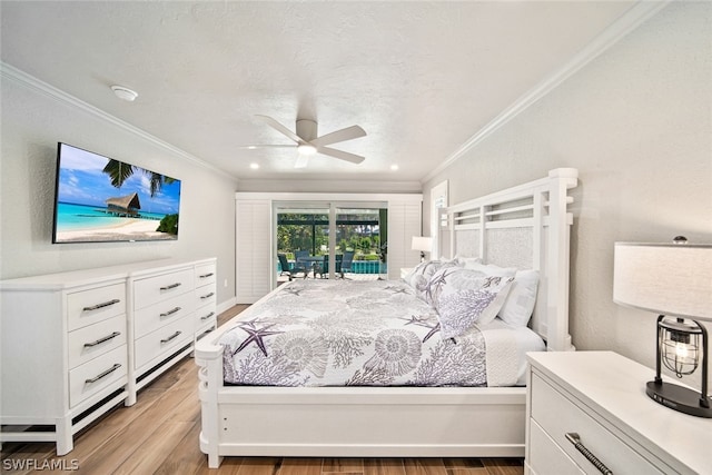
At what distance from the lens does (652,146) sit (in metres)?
1.28

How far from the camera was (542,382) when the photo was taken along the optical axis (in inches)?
51.3

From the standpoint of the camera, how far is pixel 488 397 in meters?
1.61

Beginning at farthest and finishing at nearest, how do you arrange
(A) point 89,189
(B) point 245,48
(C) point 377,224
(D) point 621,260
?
(C) point 377,224 > (A) point 89,189 > (B) point 245,48 > (D) point 621,260

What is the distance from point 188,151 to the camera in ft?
11.8

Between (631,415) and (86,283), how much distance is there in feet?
9.15

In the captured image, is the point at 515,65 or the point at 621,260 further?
the point at 515,65

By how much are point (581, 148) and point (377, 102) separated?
1389 mm

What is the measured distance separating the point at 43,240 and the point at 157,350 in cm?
118

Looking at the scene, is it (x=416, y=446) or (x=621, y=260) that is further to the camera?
(x=416, y=446)

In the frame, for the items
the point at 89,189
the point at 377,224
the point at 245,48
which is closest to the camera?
the point at 245,48

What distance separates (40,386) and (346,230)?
4421mm

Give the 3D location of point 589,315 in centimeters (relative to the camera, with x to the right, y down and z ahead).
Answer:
(132, 44, 161)

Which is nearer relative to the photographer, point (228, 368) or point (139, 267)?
point (228, 368)

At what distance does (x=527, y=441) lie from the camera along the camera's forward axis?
139 cm

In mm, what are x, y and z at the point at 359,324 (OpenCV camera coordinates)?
(26, 572, 1872)

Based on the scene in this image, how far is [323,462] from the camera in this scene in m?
1.66

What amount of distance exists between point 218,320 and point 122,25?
383cm

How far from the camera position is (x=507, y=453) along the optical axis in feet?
5.34

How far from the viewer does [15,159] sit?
1.87 m

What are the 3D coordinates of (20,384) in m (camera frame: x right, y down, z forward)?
(-1.99, 0.87, 1.69)

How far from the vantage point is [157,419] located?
2.04 m

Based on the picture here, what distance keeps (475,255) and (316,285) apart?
1.76m
